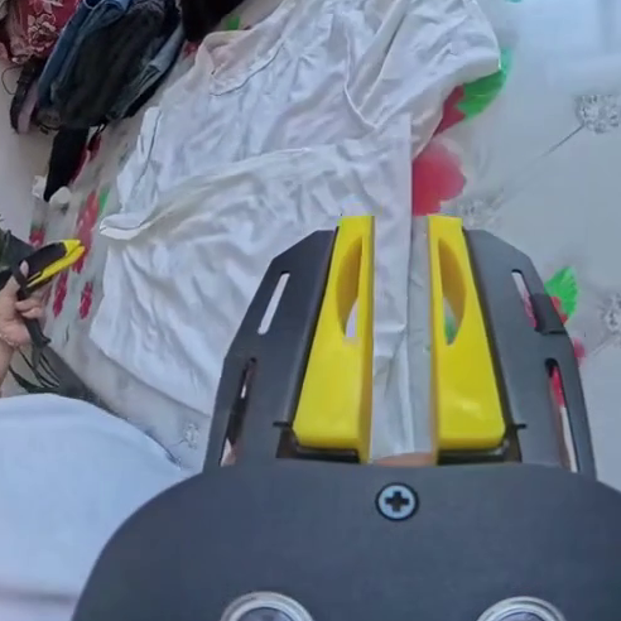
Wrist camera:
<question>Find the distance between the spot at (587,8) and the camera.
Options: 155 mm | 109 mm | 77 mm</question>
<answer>155 mm</answer>
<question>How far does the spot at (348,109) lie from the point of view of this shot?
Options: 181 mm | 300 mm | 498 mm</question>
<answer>300 mm</answer>
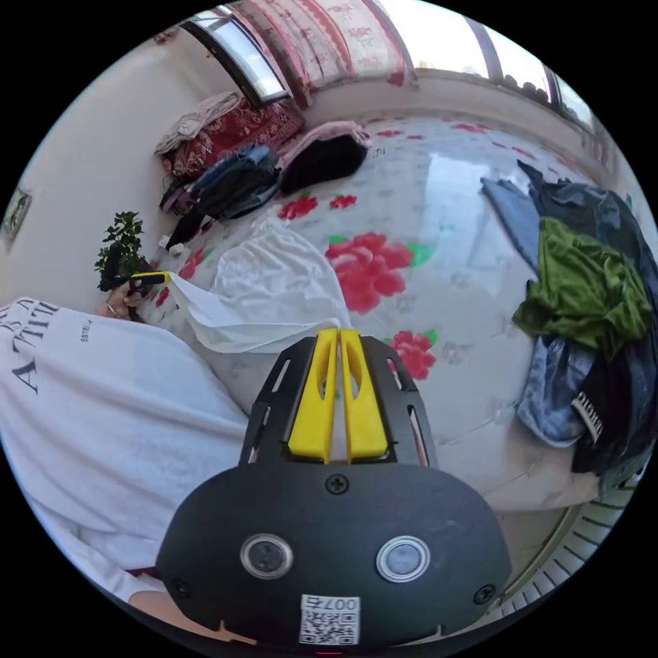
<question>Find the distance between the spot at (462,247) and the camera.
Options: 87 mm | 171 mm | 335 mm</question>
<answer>335 mm</answer>
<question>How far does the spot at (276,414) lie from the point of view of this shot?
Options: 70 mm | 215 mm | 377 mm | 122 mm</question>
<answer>70 mm</answer>
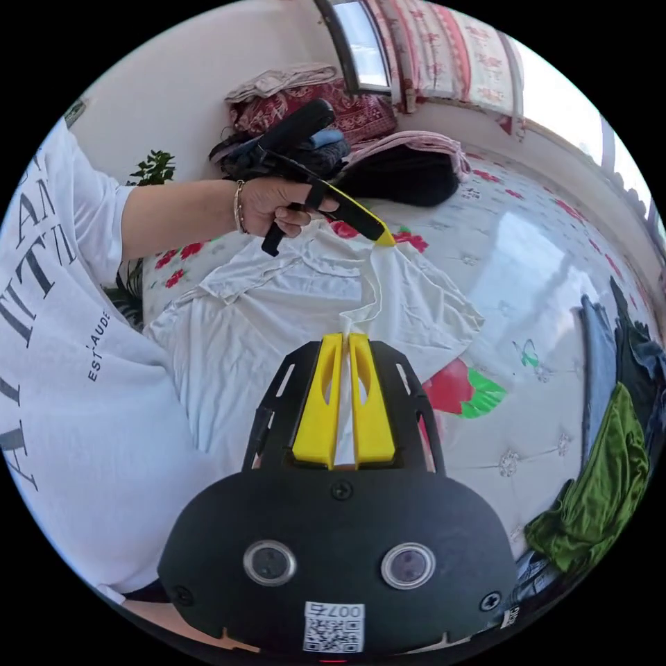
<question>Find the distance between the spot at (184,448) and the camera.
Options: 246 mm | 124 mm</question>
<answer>246 mm</answer>
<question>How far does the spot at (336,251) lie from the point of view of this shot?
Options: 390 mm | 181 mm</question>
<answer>390 mm</answer>
